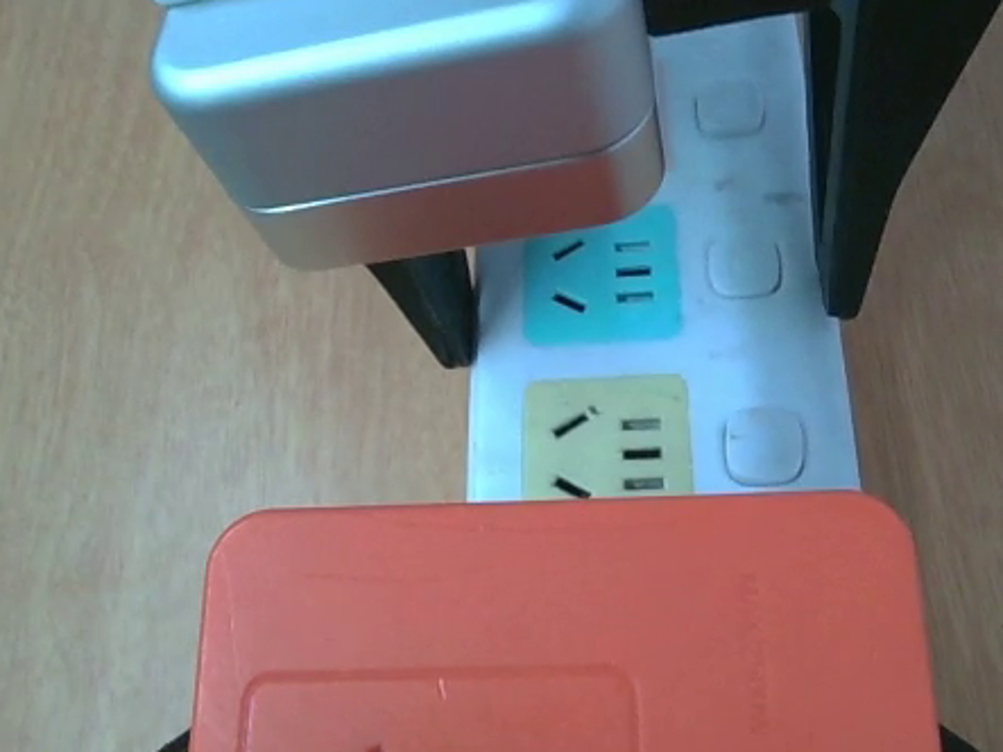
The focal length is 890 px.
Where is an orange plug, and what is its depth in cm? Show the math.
Location: (551, 741)
Edges: (193, 739), (936, 739)
Size in pixels = 936 − 193 = 743 px
Real size ≈ 5.8 cm
Depth = focal length × real size ÷ size in pixels = 890 × 5.8 ÷ 743 = 6.9 cm
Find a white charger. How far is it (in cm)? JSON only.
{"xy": [404, 78], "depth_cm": 7.1}
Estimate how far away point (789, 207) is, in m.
0.195
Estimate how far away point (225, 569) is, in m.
0.075
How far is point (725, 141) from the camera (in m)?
0.202
